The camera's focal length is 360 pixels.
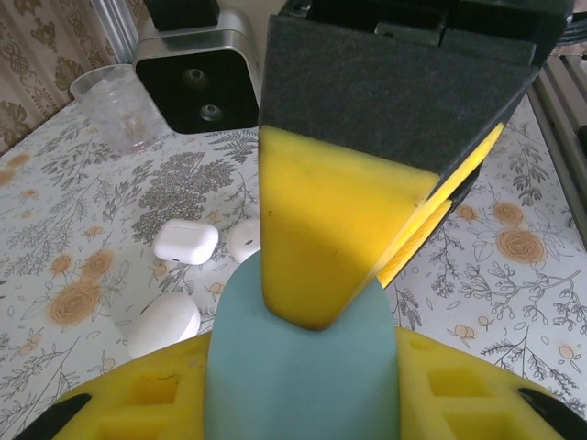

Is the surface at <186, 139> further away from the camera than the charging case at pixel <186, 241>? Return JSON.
{"value": true}
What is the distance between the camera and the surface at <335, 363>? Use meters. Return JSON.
{"value_m": 0.071}
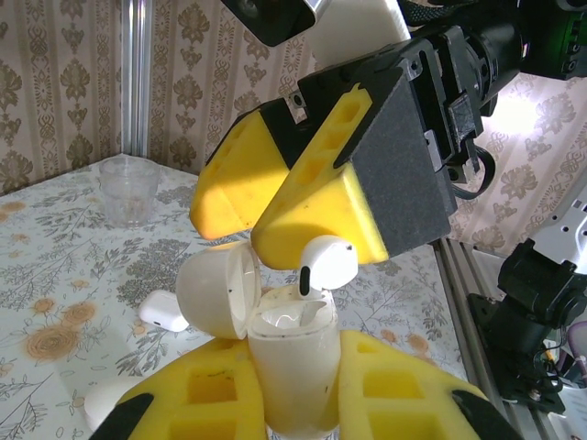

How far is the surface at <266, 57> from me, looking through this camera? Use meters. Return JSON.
{"value_m": 0.705}
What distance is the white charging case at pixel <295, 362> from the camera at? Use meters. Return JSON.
{"value_m": 0.070}
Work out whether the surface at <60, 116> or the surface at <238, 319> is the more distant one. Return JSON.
{"value": "surface at <60, 116>"}
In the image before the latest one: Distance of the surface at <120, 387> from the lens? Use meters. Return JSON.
{"value_m": 0.065}
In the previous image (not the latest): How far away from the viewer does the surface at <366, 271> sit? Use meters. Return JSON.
{"value_m": 0.066}
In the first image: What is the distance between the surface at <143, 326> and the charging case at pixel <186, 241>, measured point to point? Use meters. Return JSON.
{"value_m": 0.088}
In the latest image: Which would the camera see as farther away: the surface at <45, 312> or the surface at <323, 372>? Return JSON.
{"value": "surface at <45, 312>"}
